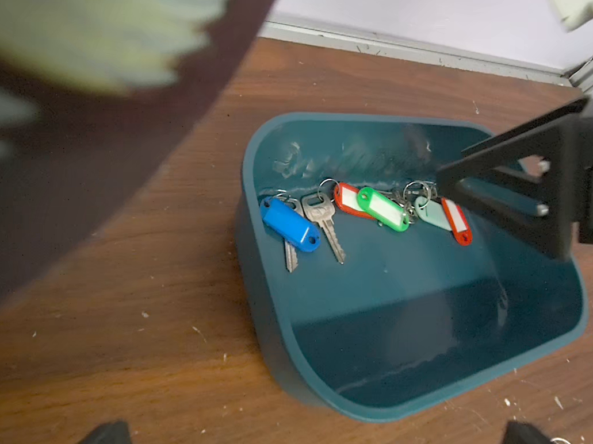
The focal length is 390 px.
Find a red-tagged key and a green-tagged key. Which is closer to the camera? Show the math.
Red-tagged key: pixel (462, 224), depth ≈ 35.1 cm
Green-tagged key: pixel (374, 203), depth ≈ 30.5 cm
Comparison: 30.5 < 35.1
Answer: green-tagged key
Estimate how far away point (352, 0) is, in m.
0.410
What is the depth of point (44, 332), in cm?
19.1
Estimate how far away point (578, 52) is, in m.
0.609
